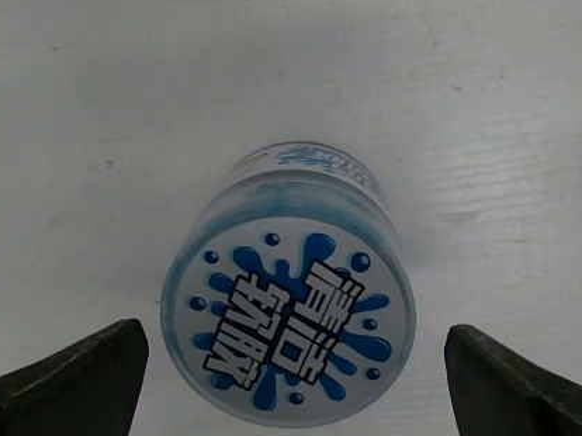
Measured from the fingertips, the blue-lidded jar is 0.017 m away.
